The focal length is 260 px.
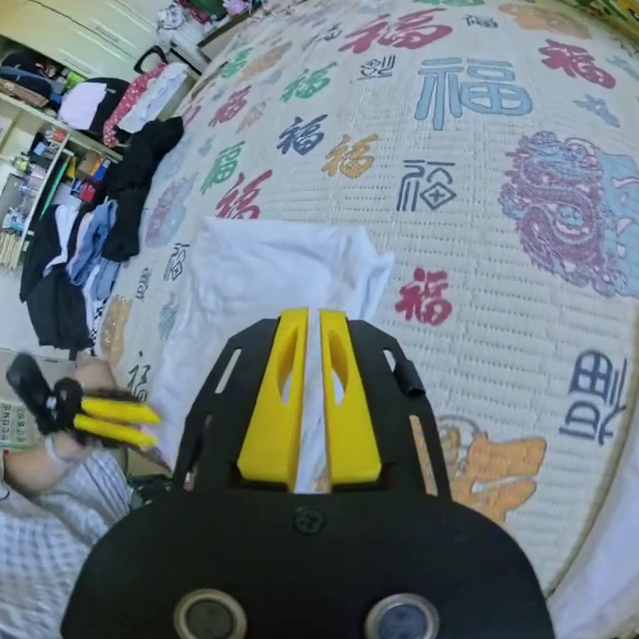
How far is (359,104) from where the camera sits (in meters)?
0.287

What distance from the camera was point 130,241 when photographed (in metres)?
0.531

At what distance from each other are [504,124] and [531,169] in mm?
68

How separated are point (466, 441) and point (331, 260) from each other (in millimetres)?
196

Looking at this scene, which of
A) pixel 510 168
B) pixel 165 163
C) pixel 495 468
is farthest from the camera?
pixel 165 163

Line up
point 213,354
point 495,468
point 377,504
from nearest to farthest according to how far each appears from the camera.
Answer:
point 377,504
point 495,468
point 213,354

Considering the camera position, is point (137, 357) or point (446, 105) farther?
point (137, 357)

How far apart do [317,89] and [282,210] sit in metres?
0.249

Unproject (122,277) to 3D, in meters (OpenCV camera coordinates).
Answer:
(-0.510, -0.108, 0.563)

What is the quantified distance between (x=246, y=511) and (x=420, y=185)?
0.911 ft

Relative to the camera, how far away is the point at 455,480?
16.8 cm

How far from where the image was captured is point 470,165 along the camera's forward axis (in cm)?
20.8

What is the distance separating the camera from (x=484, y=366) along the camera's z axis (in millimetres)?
179

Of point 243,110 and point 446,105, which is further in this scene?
point 243,110

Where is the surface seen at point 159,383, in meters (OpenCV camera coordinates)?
(-0.254, 0.102, 0.364)

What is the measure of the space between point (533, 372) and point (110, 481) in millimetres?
705

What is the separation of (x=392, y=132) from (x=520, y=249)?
0.637 ft

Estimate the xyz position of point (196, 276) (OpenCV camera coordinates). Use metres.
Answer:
(-0.185, -0.064, 0.367)

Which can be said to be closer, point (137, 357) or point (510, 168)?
point (510, 168)

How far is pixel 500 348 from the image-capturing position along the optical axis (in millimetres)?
175

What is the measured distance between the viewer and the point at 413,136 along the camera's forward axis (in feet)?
0.796

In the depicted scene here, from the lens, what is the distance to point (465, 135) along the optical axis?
0.213 m

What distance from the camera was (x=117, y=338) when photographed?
1.682ft
